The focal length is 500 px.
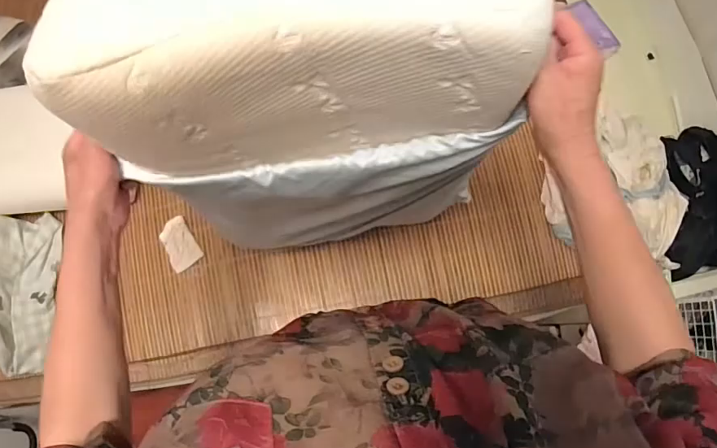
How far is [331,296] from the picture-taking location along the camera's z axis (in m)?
0.907

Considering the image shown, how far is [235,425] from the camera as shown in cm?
24.6

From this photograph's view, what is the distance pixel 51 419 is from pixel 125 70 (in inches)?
11.27

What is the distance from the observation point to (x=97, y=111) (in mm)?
279

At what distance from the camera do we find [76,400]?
343 mm

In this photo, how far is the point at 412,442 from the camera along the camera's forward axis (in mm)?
227

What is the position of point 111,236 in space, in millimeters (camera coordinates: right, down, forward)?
(-217, 6, 404)

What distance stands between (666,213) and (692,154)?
0.168 m

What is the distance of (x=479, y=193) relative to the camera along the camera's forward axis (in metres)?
0.955

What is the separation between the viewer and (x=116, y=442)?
325 millimetres

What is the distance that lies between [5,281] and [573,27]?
39.75 inches

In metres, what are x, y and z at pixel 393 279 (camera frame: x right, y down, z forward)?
(0.065, 0.102, 0.918)

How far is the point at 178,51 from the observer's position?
0.851 feet

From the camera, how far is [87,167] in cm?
39.0

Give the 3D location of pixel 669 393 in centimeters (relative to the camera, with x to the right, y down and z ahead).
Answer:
(21.1, 10.7, 27.6)
